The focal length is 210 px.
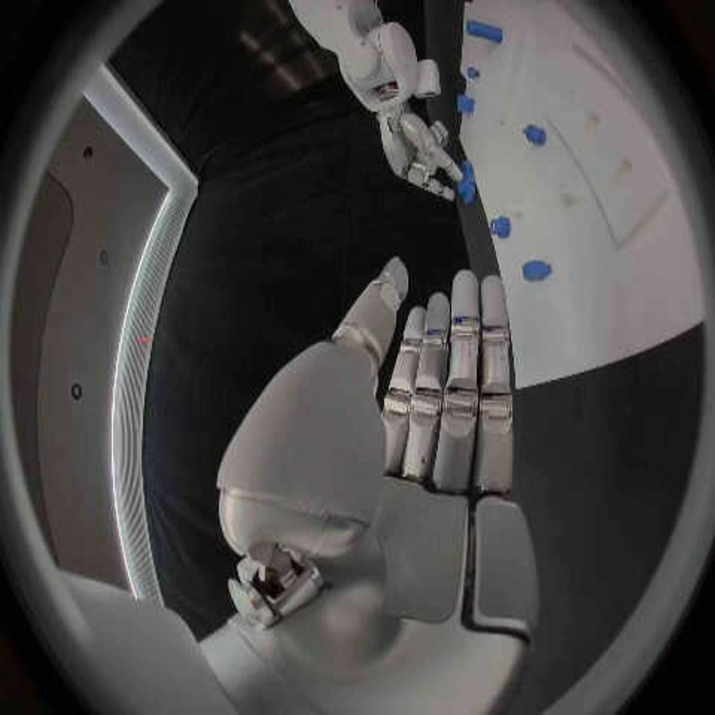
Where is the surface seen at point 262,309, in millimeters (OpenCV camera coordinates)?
(-435, -173, 838)

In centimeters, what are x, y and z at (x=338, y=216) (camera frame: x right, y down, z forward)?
(-9.1, -48.9, 79.9)

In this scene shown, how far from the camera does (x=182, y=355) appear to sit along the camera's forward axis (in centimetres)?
91.0

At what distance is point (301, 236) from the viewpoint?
0.847 metres

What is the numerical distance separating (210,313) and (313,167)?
827mm

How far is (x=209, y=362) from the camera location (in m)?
0.860

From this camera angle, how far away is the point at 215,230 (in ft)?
3.318

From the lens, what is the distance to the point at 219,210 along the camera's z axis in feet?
3.388

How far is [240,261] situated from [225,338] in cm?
33.8

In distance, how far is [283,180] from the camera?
916 millimetres

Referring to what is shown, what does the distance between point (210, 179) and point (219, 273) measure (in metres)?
0.936

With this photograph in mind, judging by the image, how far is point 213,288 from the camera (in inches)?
36.58

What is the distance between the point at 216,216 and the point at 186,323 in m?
0.609

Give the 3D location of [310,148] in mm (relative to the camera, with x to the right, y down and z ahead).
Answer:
(-278, -941, 887)

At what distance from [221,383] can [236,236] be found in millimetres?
669

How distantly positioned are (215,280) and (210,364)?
15.19 inches

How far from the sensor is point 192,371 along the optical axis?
2.867 feet

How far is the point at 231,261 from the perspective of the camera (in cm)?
92.8
